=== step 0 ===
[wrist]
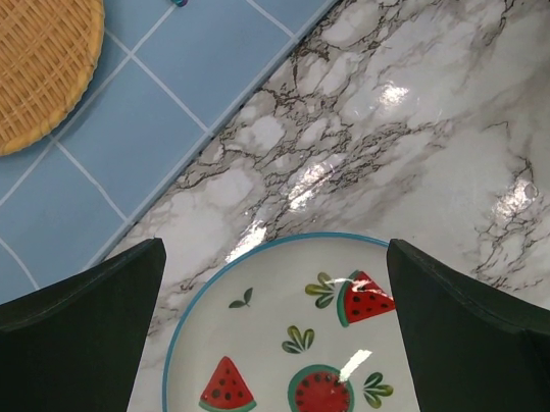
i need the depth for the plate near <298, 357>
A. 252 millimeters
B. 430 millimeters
A. 252 millimeters
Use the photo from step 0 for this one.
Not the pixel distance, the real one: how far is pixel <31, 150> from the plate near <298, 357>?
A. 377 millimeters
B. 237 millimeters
B. 237 millimeters
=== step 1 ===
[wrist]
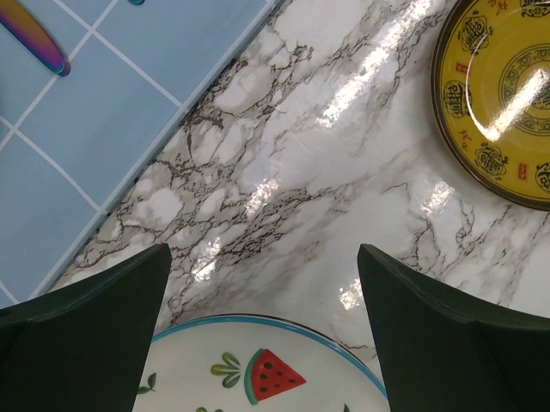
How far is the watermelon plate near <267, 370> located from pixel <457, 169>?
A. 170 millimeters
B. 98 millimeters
A. 170 millimeters
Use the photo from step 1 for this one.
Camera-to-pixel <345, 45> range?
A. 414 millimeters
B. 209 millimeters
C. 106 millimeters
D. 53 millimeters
B. 209 millimeters
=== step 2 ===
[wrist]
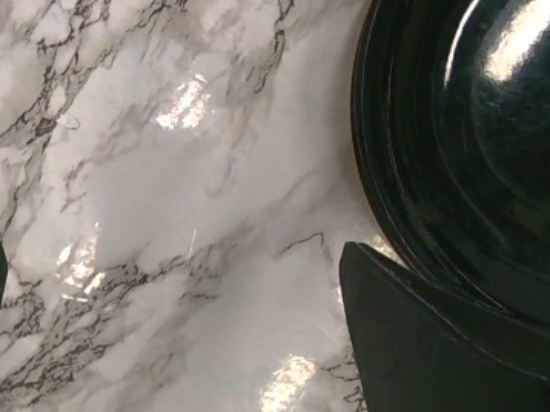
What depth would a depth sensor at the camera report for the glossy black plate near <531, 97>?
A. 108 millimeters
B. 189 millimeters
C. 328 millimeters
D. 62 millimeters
B. 189 millimeters
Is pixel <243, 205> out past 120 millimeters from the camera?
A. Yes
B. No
A. Yes
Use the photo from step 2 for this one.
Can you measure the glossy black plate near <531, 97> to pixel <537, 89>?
3 millimeters
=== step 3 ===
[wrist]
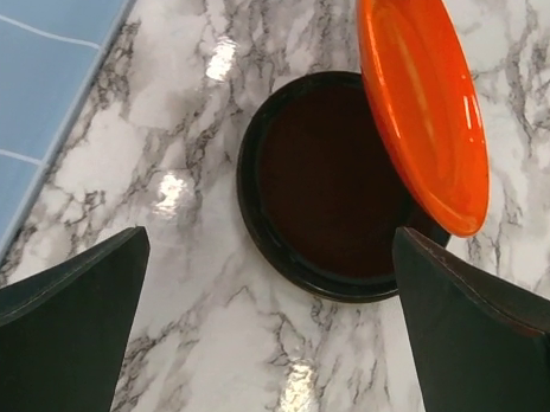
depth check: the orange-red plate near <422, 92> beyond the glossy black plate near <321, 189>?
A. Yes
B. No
B. No
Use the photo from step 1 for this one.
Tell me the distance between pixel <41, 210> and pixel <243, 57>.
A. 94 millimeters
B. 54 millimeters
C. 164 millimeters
C. 164 millimeters
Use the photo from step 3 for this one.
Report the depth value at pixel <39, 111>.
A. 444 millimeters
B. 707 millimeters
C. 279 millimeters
C. 279 millimeters
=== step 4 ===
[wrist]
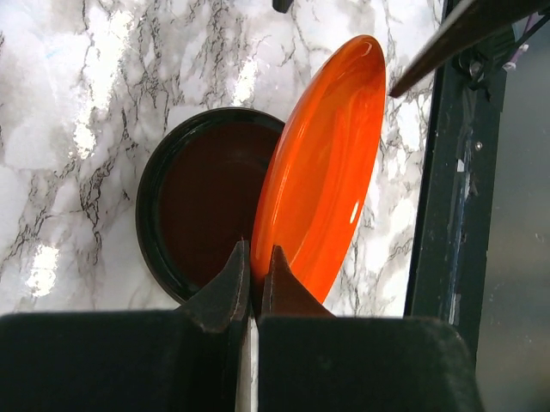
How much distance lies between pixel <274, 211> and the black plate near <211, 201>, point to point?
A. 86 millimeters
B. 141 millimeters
B. 141 millimeters
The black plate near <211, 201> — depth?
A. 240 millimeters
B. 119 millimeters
A. 240 millimeters
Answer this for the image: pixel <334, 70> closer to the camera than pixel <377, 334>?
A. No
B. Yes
A. No
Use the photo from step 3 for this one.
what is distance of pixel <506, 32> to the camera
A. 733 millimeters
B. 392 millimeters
B. 392 millimeters
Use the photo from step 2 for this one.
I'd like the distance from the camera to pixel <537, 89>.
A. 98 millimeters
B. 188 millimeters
B. 188 millimeters
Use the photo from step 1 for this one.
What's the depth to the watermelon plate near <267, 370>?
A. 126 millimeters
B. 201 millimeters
B. 201 millimeters
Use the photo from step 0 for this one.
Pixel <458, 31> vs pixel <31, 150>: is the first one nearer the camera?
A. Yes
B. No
A. Yes
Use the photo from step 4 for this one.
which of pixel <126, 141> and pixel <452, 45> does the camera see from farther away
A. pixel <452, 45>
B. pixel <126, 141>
B. pixel <126, 141>
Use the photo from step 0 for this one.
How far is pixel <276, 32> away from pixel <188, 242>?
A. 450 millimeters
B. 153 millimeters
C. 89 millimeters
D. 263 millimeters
B. 153 millimeters
